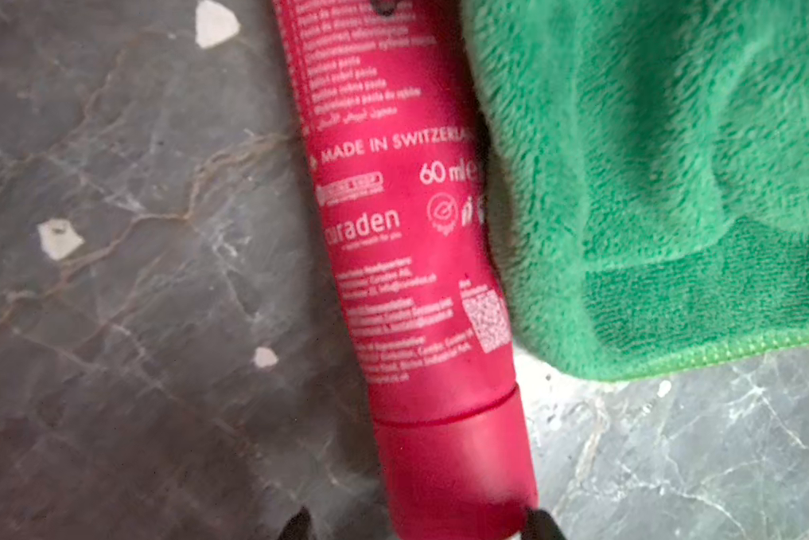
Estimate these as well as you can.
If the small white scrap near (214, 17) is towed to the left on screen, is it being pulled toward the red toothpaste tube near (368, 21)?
no

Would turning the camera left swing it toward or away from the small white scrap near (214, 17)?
toward

